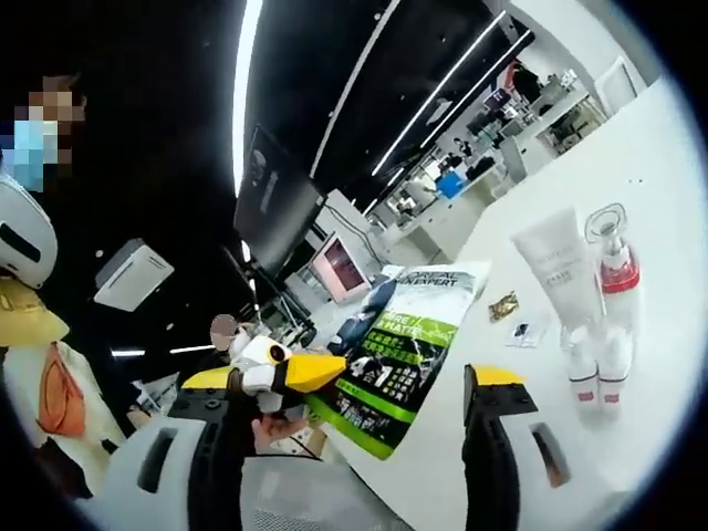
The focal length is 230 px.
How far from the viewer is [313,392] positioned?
0.160 meters

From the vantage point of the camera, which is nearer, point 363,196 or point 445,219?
point 445,219

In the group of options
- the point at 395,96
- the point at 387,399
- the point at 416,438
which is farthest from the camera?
the point at 395,96

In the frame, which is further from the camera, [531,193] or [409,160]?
[409,160]

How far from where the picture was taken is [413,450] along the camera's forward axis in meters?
0.251

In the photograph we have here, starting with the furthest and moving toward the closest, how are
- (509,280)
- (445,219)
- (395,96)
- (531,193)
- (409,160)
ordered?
(409,160) → (395,96) → (445,219) → (531,193) → (509,280)

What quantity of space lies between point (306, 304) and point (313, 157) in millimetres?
3212

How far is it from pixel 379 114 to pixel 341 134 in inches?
32.26

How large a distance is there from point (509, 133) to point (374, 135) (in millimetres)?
2485

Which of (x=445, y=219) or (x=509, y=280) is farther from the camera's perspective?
(x=445, y=219)

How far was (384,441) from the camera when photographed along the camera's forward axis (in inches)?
4.09

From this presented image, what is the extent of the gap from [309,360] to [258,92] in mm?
2604

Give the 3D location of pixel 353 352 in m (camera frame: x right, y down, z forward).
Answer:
(0.002, 0.064, 0.166)

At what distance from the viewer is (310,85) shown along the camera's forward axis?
2.084 metres

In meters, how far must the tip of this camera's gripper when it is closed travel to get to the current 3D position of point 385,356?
0.022

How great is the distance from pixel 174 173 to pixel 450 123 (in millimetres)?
5620

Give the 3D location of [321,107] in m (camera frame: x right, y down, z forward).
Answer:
(-0.390, -2.077, 2.547)

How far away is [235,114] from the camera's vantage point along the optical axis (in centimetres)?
150.0

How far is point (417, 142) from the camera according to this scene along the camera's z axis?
196.66 inches

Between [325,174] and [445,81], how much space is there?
3168mm

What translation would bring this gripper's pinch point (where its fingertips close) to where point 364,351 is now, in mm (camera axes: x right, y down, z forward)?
(-2, 6, 32)

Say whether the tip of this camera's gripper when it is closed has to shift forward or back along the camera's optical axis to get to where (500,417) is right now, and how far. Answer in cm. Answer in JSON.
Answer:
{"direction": "back", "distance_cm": 7.0}

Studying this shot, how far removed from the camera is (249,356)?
23.6 cm

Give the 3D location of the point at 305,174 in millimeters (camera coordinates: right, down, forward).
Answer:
(-125, -253, 603)

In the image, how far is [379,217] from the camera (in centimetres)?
540.7

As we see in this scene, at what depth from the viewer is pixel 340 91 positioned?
241.6 centimetres

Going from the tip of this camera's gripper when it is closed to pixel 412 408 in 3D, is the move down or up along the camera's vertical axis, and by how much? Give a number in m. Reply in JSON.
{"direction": "down", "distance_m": 0.025}
